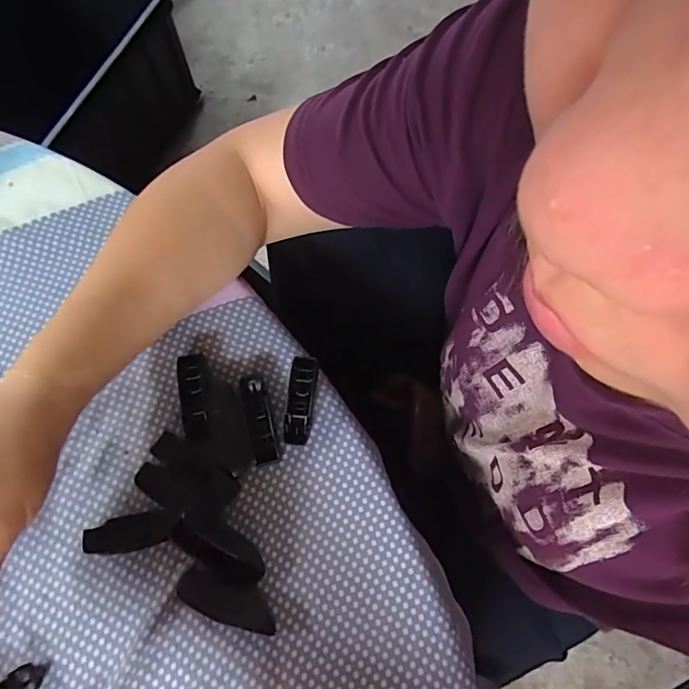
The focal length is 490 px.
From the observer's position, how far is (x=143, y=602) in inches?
10.57

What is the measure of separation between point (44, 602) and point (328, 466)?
0.173 meters

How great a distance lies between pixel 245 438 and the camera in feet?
0.992

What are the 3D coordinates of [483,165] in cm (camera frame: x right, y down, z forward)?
(7.3, -9.4, 25.4)

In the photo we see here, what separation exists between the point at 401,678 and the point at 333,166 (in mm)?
283

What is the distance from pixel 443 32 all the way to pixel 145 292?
209 mm

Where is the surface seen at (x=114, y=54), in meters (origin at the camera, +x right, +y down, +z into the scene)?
(-0.526, -0.663, 1.109)

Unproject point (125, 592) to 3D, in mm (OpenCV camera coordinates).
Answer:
(-122, 138, 271)

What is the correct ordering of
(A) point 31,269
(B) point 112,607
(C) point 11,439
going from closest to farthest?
(C) point 11,439, (B) point 112,607, (A) point 31,269

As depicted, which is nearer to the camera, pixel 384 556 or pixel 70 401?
pixel 70 401

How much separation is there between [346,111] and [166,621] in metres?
0.299

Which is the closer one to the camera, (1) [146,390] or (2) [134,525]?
(2) [134,525]

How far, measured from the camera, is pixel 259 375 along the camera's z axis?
317 millimetres

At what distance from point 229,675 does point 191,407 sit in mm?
146

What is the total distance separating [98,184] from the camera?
0.372m

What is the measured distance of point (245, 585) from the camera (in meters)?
0.262

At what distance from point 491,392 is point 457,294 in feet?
0.274

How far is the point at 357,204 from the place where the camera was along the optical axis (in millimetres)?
299

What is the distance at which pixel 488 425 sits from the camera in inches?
12.83

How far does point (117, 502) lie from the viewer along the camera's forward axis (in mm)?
287

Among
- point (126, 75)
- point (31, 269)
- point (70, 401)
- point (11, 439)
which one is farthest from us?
point (126, 75)

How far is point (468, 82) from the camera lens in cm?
23.2

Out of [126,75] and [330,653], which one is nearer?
[330,653]
